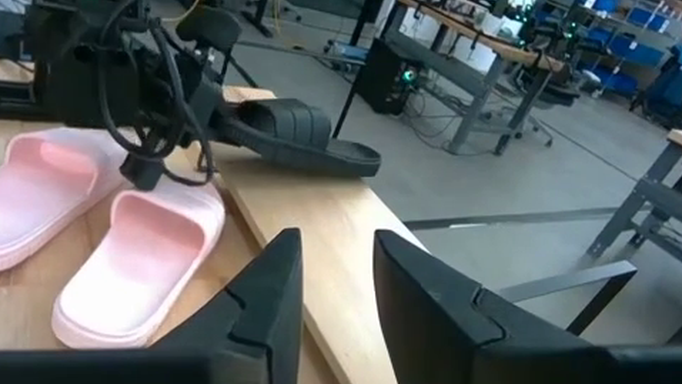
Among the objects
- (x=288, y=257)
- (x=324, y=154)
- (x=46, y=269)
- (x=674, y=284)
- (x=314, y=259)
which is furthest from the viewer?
(x=674, y=284)

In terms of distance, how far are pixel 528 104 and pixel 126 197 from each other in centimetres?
361.7

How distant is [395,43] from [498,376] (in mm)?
3938

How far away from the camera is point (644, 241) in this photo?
3.151m

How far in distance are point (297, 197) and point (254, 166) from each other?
0.071 m

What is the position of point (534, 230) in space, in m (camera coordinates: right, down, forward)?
(1.148, 0.226, 2.890)

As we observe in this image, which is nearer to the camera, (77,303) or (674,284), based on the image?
(77,303)

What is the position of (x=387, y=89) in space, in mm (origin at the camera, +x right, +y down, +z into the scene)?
(359, -815, 3686)

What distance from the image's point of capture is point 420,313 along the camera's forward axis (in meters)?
0.078

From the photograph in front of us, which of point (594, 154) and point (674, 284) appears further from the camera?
point (594, 154)

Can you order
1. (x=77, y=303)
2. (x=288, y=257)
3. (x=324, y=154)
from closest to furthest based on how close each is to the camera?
(x=288, y=257), (x=77, y=303), (x=324, y=154)

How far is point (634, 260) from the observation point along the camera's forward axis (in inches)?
115.99

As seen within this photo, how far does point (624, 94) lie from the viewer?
224.44 inches

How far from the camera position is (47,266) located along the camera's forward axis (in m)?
0.393

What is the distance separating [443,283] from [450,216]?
267.6cm

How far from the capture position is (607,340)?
2.169m

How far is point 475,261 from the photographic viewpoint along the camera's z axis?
2.378 meters

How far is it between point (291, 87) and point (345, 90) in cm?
57.0

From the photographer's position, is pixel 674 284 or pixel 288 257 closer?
pixel 288 257

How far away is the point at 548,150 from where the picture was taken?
429.0 cm

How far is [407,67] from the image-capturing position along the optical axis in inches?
142.56

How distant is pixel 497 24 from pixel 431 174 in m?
1.244

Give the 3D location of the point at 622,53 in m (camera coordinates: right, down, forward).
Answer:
(3.271, -1.620, 5.583)
